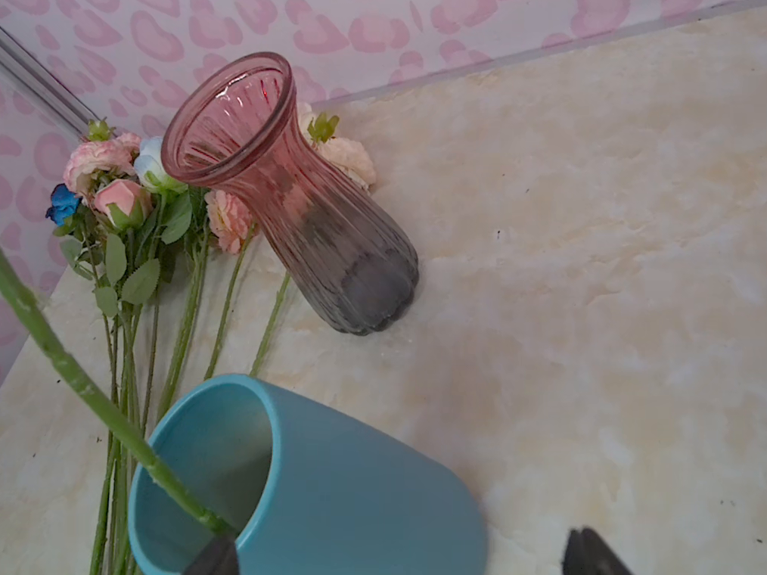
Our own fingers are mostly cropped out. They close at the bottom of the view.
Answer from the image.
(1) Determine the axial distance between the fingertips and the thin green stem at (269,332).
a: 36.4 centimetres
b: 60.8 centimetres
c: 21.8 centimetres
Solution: a
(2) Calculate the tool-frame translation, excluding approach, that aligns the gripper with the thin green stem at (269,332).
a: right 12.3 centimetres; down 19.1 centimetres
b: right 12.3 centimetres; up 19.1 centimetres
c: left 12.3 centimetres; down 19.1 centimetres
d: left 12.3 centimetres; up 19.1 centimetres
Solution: c
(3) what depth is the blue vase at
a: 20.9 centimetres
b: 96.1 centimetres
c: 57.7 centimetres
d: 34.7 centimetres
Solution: a
